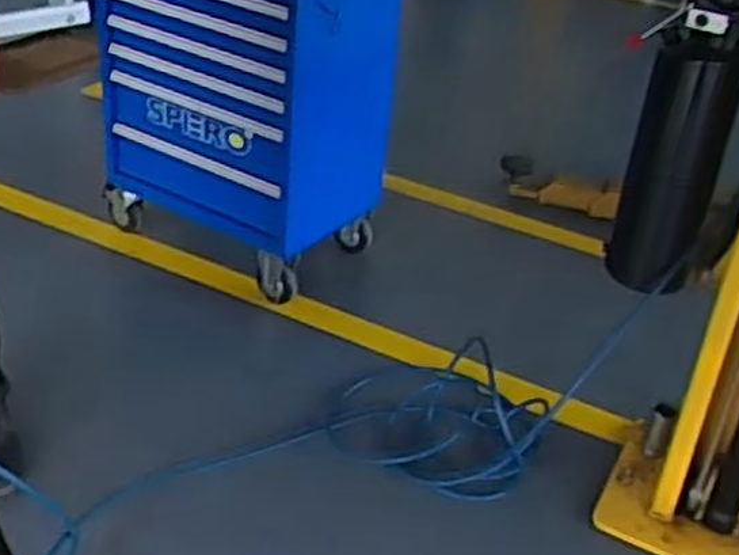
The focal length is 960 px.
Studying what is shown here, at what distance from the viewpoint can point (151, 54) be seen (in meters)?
2.702

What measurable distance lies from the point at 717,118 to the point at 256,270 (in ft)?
4.411

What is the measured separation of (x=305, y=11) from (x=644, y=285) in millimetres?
1039

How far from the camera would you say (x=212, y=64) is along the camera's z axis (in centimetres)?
256.1

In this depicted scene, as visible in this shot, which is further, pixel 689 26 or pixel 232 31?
pixel 232 31

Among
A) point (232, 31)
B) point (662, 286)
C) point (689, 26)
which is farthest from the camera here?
point (232, 31)

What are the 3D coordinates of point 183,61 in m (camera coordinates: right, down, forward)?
(-0.509, -0.591, 2.624)

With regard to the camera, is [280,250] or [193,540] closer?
[193,540]

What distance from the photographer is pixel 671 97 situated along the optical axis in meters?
1.844

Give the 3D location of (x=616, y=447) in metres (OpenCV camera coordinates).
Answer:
(0.577, 0.396, 2.259)

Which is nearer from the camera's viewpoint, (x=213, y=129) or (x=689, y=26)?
(x=689, y=26)

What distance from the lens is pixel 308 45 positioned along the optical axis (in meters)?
2.369

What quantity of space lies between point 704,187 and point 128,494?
1294 mm

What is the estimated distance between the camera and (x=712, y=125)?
1.886 meters

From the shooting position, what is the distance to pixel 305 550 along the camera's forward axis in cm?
186.9

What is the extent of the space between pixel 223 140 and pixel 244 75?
205 millimetres

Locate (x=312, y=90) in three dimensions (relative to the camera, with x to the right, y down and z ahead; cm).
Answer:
(-14.4, -47.4, 242.4)

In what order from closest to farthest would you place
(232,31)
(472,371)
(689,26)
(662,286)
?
(689,26) < (662,286) < (472,371) < (232,31)

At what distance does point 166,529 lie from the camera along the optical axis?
75.17 inches

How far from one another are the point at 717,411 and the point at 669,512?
26.6 centimetres

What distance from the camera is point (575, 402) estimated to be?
7.862ft

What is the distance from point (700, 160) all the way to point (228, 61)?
49.38 inches

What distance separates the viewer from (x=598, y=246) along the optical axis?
2183 millimetres
